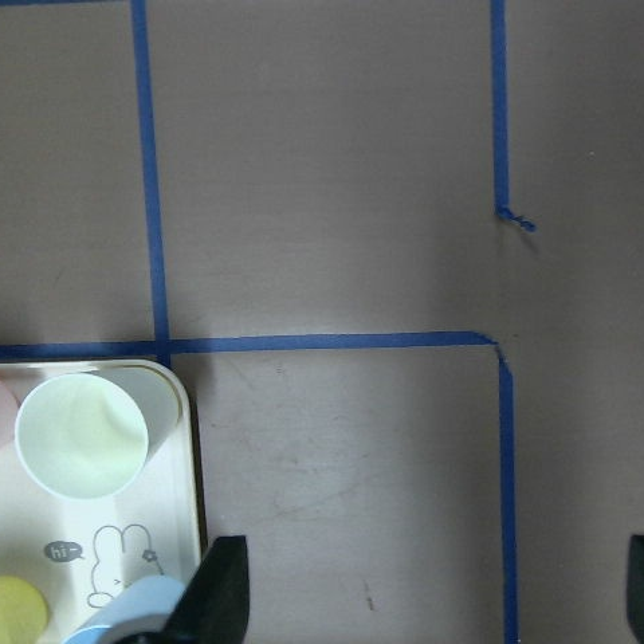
Robot, how far forward along the gripper's axis is the yellow cup from your fingertips? No need to be exact. Reply in plain English.

It's 0.24 m.

Should the jaws be shifted right to match up with the yellow cup?

no

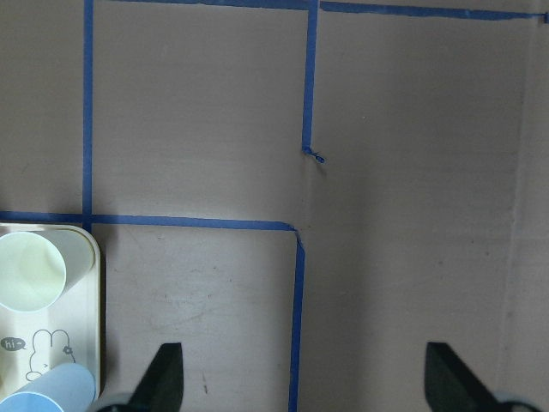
Robot, how far forward along the gripper's axis is the cup at (43, 263) from your fingertips? No need to be exact. Reply in plain English.

It's 0.28 m.

Should the jaws be shifted right to match up with the cup at (43, 263)?

no

